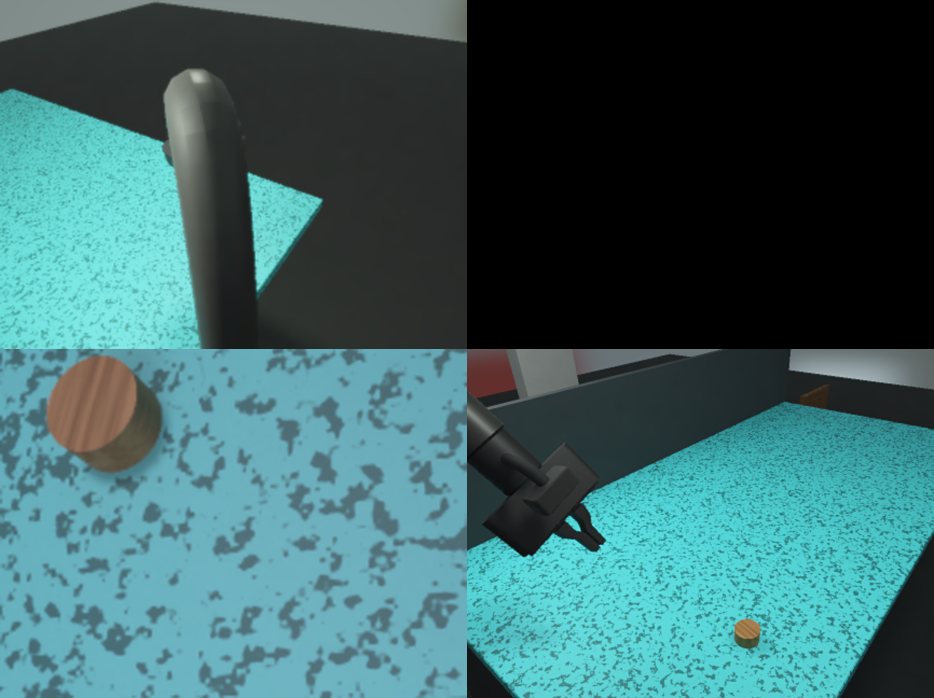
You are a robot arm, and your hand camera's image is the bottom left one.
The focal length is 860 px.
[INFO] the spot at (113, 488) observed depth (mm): 353
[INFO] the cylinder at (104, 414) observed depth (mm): 337
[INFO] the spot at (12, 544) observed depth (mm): 364
